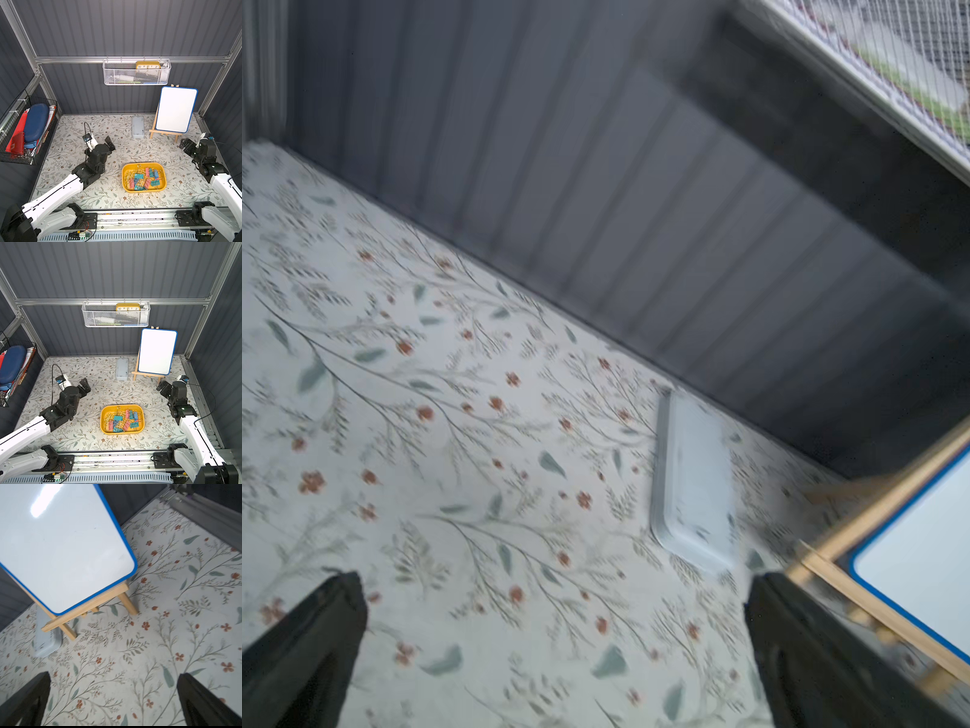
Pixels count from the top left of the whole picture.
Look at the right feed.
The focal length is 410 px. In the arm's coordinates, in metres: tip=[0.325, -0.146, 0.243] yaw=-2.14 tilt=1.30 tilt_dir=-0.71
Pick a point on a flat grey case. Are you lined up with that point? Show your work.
Flat grey case: at (694, 486)
Spot straight below the gripper: (377, 724)
Error right in the picture ≈ 0.269 m
Error up in the picture ≈ 0.194 m
Picture right, in the arm's axes = (cos(yaw), sin(yaw)) = (cos(-2.14), sin(-2.14)) = (-0.539, -0.842)
Picture up, in the arm's axes = (-sin(yaw), cos(yaw)) = (0.842, -0.539)
Move = error right * picture right + error up * picture up = 0.269 * (-0.539, -0.842) + 0.194 * (0.842, -0.539) = (0.018, -0.331) m
Goal = tip + move = (0.325, -0.146) + (0.018, -0.331) = (0.343, -0.477) m
Length of the move = sqrt(0.018^2 + (-0.331)^2) = 0.331 m
Lined up (within 0.02 m)? 0.331 >= 0.02, so no
